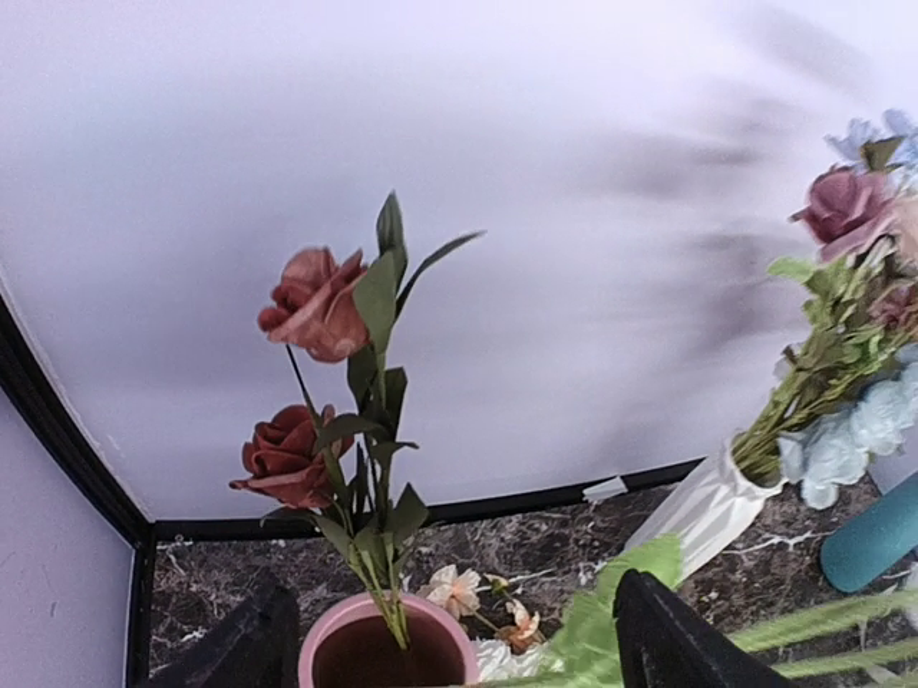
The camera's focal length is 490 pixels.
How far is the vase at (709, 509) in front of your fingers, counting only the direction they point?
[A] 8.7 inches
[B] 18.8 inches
[A] 8.7 inches
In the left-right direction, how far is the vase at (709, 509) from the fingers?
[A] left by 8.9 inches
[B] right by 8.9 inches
[B] right by 8.9 inches
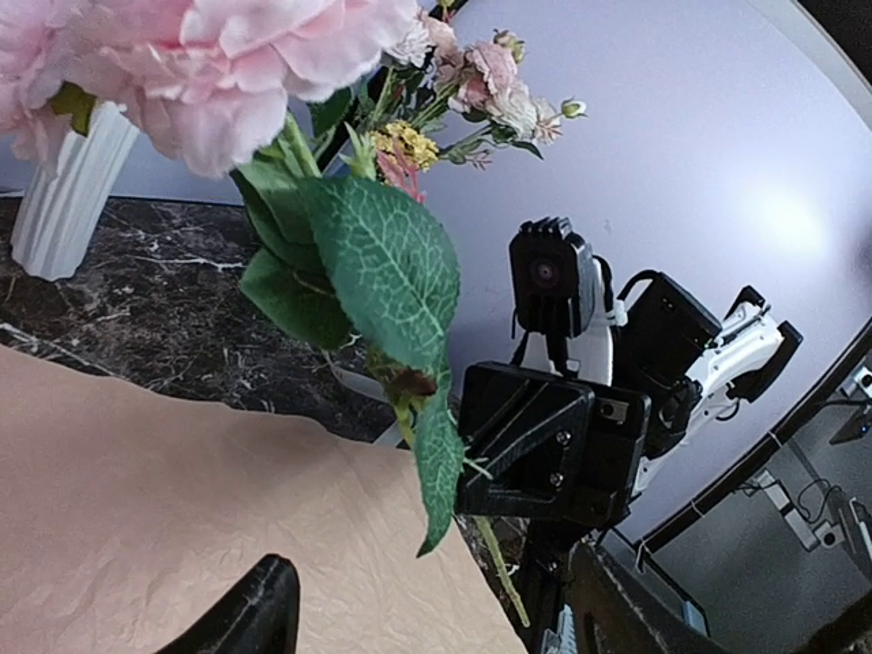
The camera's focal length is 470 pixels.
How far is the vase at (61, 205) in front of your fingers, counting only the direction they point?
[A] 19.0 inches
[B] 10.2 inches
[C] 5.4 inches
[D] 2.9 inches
[B] 10.2 inches
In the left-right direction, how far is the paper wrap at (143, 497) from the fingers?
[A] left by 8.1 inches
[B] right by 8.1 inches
[A] left by 8.1 inches
